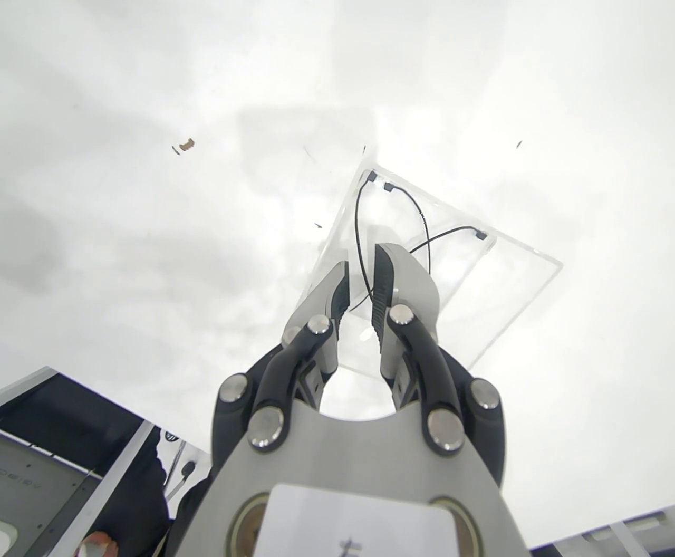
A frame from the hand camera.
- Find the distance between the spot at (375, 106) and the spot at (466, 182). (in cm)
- 6 cm.
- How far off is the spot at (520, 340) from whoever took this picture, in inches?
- 6 in.
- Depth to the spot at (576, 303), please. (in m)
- 0.15 m.
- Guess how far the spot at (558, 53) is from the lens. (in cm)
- 10 cm.
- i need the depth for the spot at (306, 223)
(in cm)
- 14 cm.
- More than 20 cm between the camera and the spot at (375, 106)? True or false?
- False.
